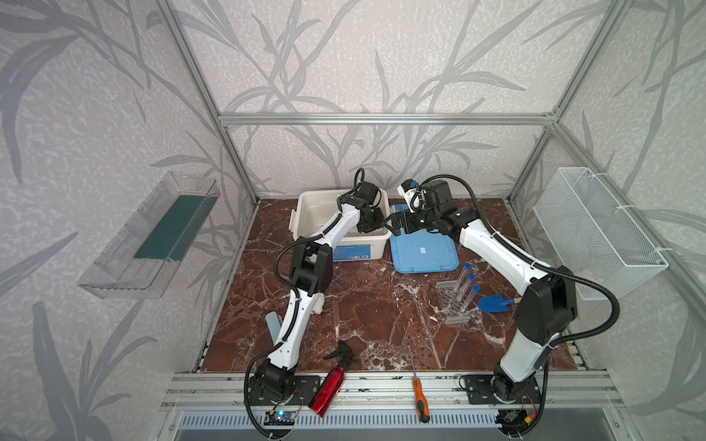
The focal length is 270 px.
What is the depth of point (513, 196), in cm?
125.2
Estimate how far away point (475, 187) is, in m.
1.252
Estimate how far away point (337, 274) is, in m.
0.992
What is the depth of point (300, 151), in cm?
109.5
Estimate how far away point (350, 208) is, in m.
0.777
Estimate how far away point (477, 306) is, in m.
0.914
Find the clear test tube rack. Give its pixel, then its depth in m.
(449, 305), 0.915 m
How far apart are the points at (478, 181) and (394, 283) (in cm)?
62.3
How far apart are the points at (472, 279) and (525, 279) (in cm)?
33.4
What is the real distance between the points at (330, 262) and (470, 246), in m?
0.325
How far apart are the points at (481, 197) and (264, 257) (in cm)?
99.1
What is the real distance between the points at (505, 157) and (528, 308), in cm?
82.0
